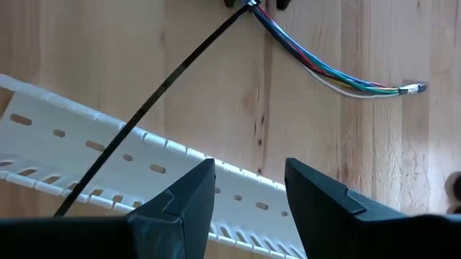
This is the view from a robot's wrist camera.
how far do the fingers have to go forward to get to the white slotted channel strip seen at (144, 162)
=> Approximately 7.0 centimeters
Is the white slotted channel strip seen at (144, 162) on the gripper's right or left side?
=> Left
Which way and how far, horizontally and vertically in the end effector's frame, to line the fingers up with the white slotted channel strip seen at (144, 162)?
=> 8.0 centimeters left; 3.4 centimeters down
